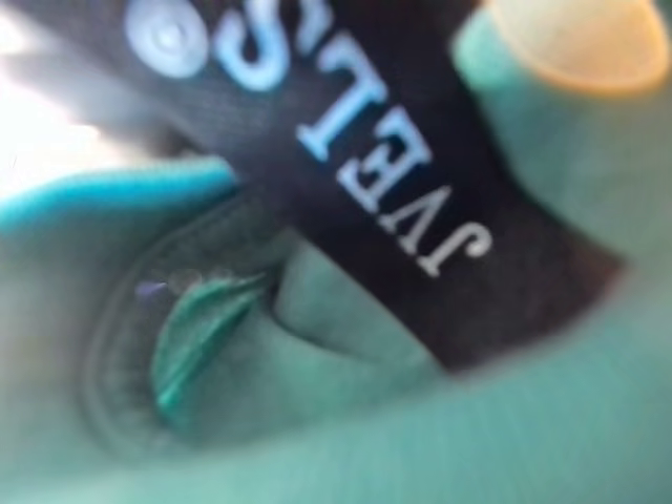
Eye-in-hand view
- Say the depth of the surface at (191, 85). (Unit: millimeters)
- 55 millimeters
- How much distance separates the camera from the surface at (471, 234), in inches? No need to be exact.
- 3 inches
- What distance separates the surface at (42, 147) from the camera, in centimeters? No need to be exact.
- 9 centimeters
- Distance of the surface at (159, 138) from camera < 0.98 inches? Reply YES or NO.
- NO
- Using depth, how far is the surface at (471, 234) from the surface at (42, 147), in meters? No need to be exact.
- 0.11 meters
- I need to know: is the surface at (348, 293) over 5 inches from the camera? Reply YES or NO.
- NO
